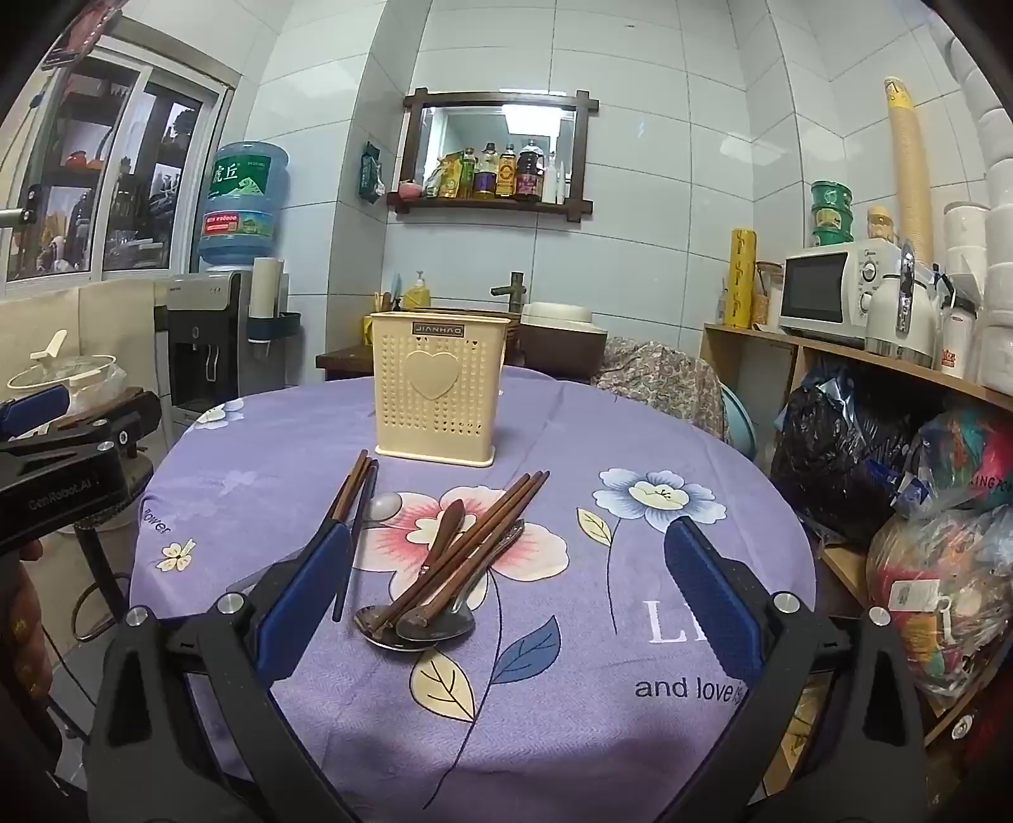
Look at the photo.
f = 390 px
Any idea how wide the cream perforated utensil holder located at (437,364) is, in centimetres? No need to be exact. Maybe 13 centimetres.
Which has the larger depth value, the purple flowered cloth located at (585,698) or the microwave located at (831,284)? The farther one is the microwave.
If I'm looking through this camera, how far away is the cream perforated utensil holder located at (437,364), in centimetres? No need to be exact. Around 39 centimetres.
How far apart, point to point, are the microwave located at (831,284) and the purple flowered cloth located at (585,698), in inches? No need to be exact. Just about 42 inches.
